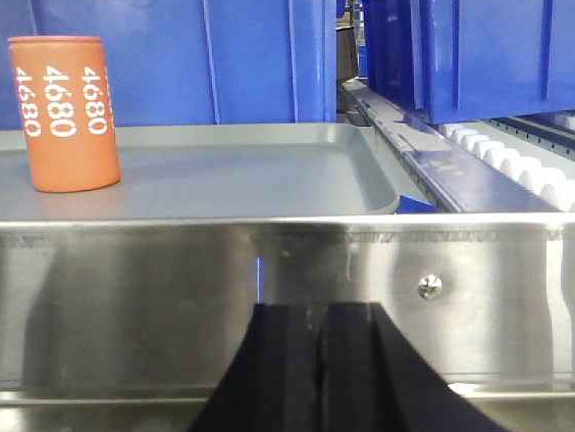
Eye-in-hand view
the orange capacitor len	83 millimetres
